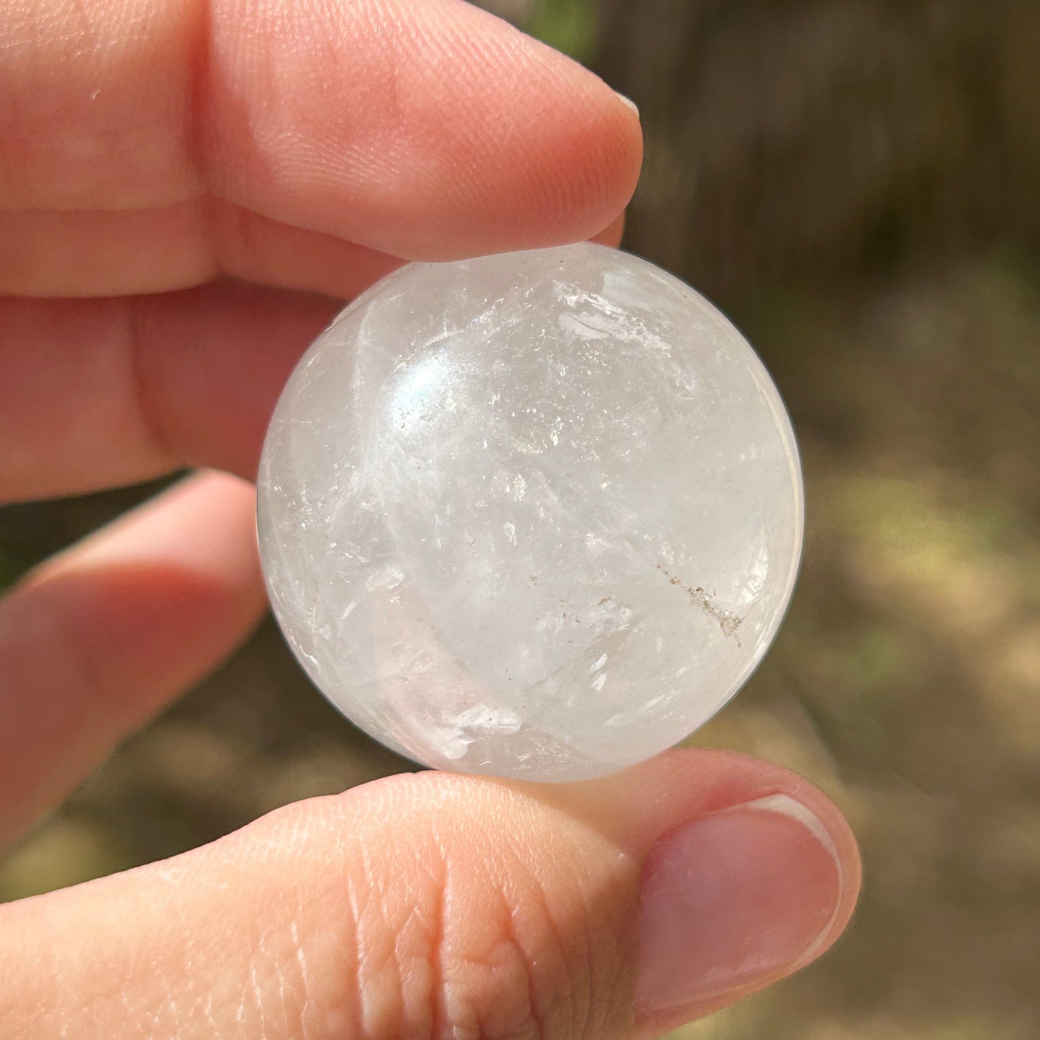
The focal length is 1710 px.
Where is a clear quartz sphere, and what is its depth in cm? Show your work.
Location: (530, 514)
Endpoints: (263, 551), (799, 472)
Apparent size = sqrt((799 - 263)**2 + (551 - 472)**2) = 542 px
True size ~ 3.4 cm
Depth = focal length * true size / apparent size = 1710 * 3.4 / 542 = 10.7 cm
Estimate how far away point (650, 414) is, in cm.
10.6
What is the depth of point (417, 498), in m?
0.105
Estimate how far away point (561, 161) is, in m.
0.125
